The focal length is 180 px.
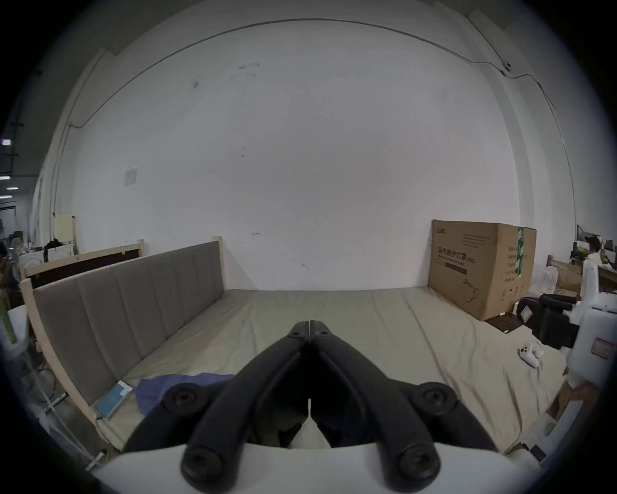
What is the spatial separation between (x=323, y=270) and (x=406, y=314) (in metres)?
0.589

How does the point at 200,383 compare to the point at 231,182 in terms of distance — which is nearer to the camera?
the point at 200,383

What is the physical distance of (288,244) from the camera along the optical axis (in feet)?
3.854

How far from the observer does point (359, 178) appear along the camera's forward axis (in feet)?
3.599

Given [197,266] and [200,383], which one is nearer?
[200,383]

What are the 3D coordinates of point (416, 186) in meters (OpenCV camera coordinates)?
(0.750, -0.428, 1.086)

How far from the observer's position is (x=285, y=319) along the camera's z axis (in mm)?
818

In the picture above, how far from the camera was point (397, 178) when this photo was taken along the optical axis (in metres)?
1.085

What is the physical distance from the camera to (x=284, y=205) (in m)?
1.139

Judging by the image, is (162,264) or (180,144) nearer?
(162,264)

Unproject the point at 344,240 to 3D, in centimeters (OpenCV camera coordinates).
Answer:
(22.6, -4.8, 116.0)

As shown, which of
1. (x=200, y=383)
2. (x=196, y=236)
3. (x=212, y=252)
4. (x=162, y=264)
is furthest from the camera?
(x=196, y=236)

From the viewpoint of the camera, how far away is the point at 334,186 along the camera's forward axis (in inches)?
43.76

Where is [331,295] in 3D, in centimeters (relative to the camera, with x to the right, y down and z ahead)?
(14.3, 29.7, 111.1)

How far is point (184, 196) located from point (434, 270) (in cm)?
191.3

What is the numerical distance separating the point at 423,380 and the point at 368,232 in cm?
91.6

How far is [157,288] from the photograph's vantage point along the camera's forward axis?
55.4 centimetres

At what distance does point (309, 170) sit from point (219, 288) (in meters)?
0.962

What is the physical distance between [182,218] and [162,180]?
411 millimetres

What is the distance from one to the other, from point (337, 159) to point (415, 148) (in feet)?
1.965

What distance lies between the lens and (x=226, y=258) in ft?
3.935

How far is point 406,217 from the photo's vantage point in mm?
1124

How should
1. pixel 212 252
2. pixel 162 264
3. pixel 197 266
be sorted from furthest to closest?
pixel 212 252
pixel 197 266
pixel 162 264
